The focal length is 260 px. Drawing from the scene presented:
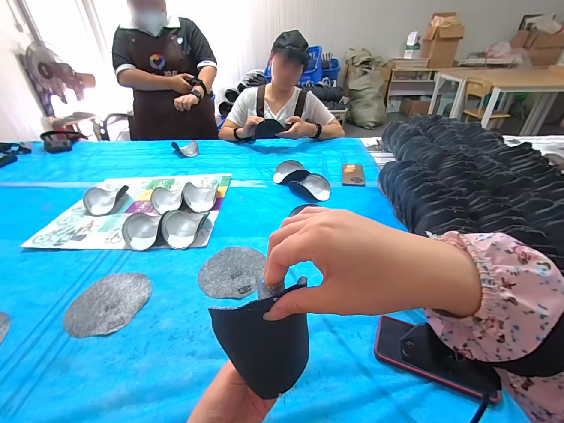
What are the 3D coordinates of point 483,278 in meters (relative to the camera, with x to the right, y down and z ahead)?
(0.119, 0.039, 0.156)

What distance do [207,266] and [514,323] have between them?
0.537 meters

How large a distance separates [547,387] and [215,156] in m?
1.123

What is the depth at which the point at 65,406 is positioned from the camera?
0.374m

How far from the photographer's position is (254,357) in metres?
0.258

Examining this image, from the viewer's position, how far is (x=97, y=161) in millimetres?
1133

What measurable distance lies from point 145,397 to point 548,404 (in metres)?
0.448

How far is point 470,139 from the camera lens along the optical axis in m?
0.884

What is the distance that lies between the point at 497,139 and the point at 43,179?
163.0 centimetres

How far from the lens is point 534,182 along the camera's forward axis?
0.633 m

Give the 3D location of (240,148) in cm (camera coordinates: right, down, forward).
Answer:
(-19.0, -28.7, 120.1)

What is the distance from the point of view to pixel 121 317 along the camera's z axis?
0.493 m

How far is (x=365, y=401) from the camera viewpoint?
371 mm

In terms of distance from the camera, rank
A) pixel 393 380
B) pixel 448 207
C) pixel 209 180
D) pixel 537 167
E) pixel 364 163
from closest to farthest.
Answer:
pixel 393 380, pixel 448 207, pixel 537 167, pixel 209 180, pixel 364 163

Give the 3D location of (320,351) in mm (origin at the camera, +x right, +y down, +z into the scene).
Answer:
(62, 225, 425)

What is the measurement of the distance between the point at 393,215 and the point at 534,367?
59.4cm

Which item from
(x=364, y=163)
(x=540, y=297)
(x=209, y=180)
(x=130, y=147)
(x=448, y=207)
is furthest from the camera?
(x=130, y=147)

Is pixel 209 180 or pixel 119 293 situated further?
pixel 209 180

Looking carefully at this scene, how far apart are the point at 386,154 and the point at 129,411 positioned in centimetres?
108.5

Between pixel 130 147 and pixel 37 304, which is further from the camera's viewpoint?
pixel 130 147

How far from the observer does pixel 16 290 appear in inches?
22.17

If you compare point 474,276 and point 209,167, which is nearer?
point 474,276

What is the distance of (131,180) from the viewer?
96.3cm
